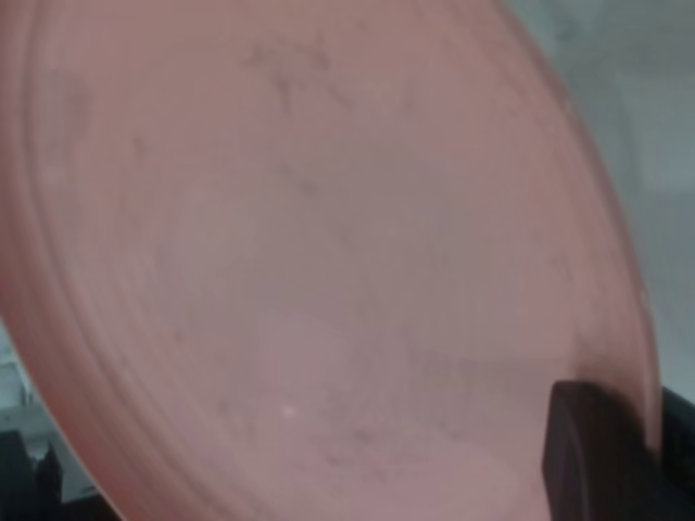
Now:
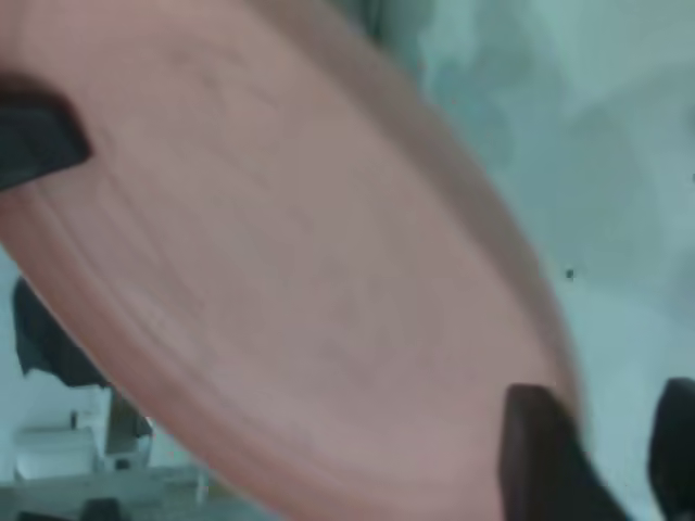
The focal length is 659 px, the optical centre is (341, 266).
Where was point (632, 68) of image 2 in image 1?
out of view
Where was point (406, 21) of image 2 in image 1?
out of view
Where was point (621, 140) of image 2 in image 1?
out of view
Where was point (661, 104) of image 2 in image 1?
out of view
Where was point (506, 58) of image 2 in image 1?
out of view
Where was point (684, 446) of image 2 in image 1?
on the gripper
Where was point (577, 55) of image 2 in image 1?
out of view
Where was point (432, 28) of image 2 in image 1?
out of view
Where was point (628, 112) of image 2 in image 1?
out of view
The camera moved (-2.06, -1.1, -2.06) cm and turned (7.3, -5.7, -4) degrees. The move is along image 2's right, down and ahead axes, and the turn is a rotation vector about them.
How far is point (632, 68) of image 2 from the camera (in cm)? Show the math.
Same point in image 1: out of view, so can't triangulate
Estimated depth ≈ 23.5 cm
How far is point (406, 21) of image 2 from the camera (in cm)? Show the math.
Same point in image 1: out of view, so can't triangulate
Estimated depth ≈ 35.2 cm
